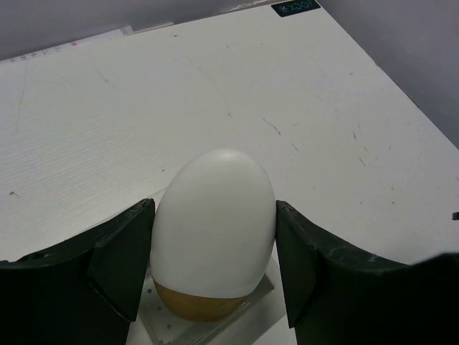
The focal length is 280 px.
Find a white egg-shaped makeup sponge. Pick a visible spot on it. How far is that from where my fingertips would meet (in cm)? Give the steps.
Where the fingertips would meet: pixel (213, 207), depth ≈ 14.9 cm
White egg-shaped makeup sponge: pixel (212, 238), depth ≈ 12.9 cm
Forward = object depth − fingertip depth = 12.9 − 14.9 = -2.0 cm
Right of the fingertips ≈ 0.0 cm
Down from the fingertips ≈ 1.2 cm
Straight-line distance = √(forward² + right² + down²) = √((-2.0)² + 0.0² + 1.2²) = 2.3 cm
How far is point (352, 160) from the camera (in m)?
0.400
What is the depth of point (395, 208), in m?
0.382
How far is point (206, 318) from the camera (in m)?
0.142
